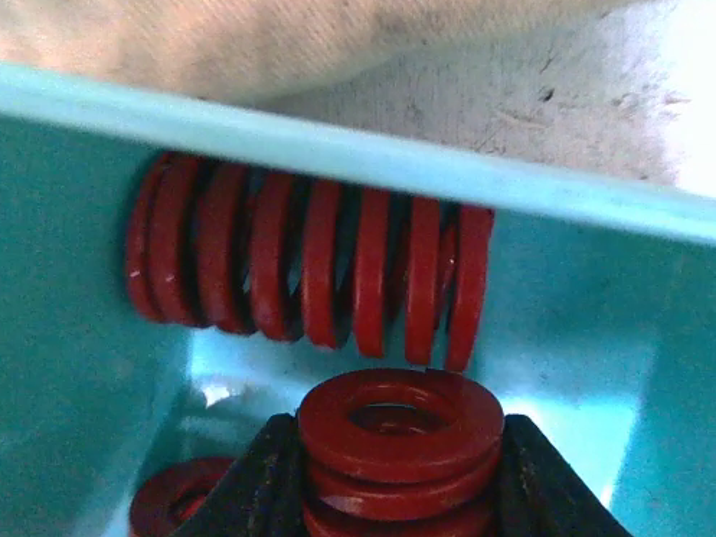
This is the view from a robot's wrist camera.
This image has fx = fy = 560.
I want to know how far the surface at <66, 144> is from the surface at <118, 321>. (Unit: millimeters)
Roughly 32 millimeters in a straight line.
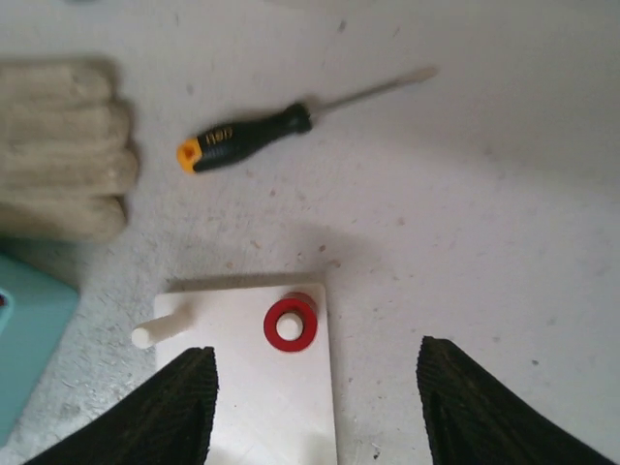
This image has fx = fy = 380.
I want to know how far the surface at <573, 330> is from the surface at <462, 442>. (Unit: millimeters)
Roughly 251 millimeters in a straight line.
